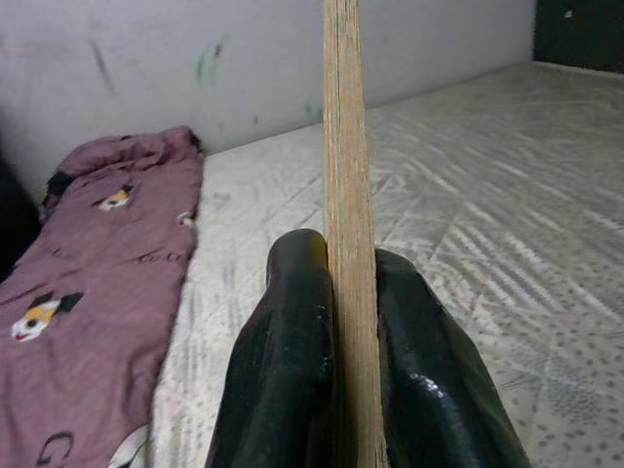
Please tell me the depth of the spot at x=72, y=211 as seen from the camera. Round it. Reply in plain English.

In this image, the depth of the spot at x=72, y=211 is roughly 114 cm.

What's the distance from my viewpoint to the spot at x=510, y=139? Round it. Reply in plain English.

Relative to the camera, the spot at x=510, y=139 sits at a depth of 97 cm.

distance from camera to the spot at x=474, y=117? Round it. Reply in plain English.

From the viewpoint of this photo, the spot at x=474, y=117 is 114 cm away.

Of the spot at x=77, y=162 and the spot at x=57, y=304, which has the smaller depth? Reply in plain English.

Between the spot at x=77, y=162 and the spot at x=57, y=304, the one more in the foreground is the spot at x=57, y=304.

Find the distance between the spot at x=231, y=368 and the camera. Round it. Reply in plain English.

The distance from the camera to the spot at x=231, y=368 is 7 cm.

